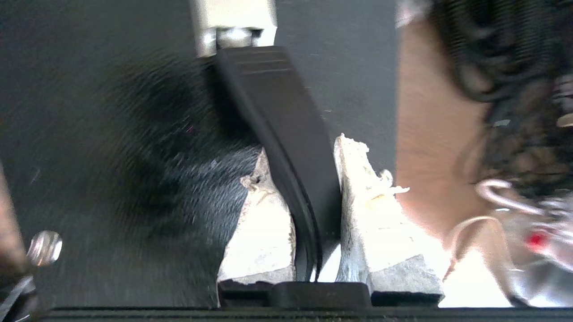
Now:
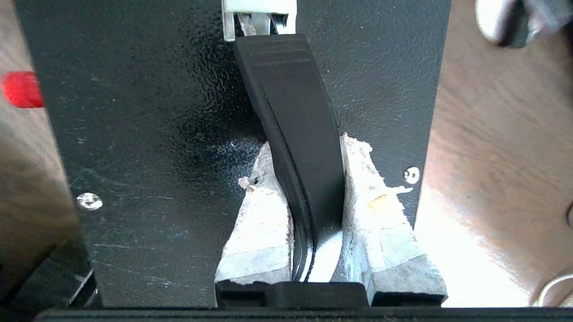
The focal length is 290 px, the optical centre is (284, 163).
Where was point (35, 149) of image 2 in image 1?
out of view
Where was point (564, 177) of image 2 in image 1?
[453, 139]
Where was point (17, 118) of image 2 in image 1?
out of view
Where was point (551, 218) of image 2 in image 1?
[448, 175]
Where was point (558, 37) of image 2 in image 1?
[427, 23]
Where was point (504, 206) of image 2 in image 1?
[410, 171]
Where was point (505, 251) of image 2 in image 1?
[417, 209]
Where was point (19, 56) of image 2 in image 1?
out of view
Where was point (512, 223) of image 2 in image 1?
[419, 184]
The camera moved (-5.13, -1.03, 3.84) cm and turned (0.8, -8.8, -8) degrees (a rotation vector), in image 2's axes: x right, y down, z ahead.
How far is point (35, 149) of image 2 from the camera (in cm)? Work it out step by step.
Match in image 1: out of view, so can't triangulate
Depth ≈ 41.5 cm
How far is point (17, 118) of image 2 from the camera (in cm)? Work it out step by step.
Match in image 1: out of view, so can't triangulate
Depth ≈ 40.3 cm
